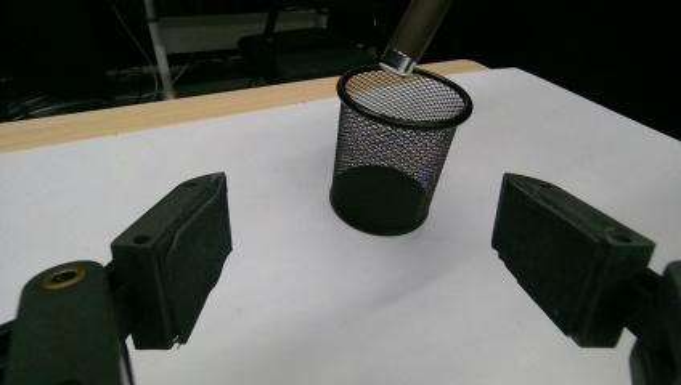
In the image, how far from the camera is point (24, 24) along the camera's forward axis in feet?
4.042

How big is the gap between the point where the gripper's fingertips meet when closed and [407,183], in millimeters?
128

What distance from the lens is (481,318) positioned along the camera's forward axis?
0.718 ft

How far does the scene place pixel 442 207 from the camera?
0.295m

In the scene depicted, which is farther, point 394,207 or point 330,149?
point 330,149

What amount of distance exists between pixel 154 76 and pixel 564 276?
1.831 metres

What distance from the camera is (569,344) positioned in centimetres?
21.1

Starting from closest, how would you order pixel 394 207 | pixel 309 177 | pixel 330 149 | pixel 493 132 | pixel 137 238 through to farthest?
pixel 137 238
pixel 394 207
pixel 309 177
pixel 330 149
pixel 493 132

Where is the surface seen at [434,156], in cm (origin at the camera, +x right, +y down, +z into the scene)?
(6.0, -2.4, 22.4)

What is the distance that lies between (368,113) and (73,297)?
173mm

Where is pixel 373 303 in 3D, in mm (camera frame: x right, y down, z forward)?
(21, 70, 220)

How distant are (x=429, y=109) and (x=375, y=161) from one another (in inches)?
3.00

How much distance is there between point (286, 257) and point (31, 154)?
9.71 inches

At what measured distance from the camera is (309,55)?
1104 mm

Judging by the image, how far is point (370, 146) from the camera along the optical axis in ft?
0.724

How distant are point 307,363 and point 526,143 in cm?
33.8

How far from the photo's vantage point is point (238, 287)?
0.719 ft

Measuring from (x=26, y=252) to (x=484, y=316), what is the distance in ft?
0.970

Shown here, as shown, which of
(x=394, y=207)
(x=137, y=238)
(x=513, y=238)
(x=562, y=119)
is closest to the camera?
(x=137, y=238)

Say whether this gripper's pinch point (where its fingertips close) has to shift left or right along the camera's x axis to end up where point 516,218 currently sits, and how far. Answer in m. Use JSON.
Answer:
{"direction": "right", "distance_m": 0.038}

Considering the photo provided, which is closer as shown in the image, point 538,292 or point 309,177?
point 538,292

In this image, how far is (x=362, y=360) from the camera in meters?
0.192

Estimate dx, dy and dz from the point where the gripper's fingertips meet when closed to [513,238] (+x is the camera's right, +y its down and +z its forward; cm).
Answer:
(3.8, 1.1, -1.5)

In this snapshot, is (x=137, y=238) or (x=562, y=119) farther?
(x=562, y=119)

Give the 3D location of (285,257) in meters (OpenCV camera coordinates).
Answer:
(-0.038, 0.044, 0.241)

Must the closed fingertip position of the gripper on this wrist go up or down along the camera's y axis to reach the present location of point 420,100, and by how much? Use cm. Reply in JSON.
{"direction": "up", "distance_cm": 7.4}

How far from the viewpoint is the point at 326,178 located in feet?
1.016
